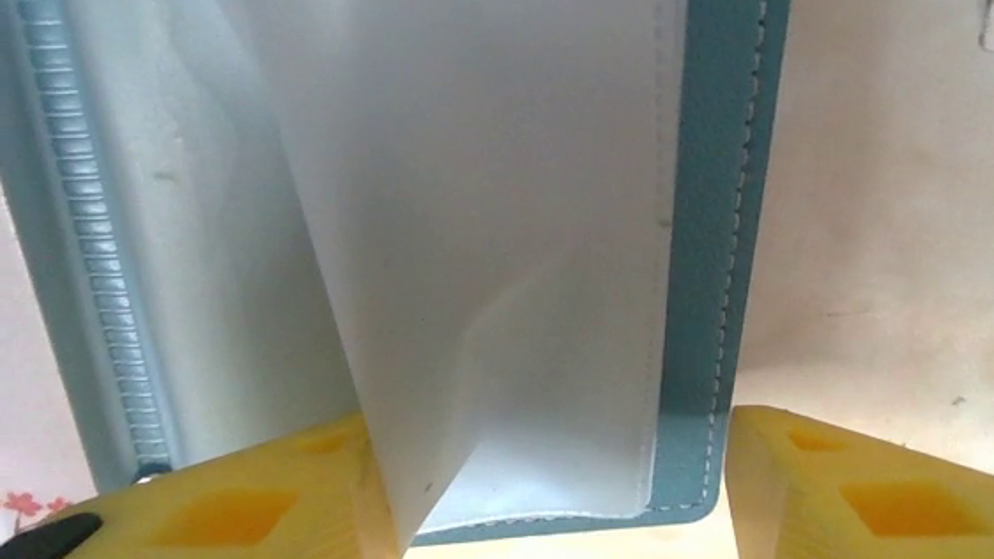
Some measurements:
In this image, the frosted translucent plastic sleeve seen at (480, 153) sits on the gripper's left.
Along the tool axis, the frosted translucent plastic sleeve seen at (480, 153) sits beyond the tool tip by 8 mm.
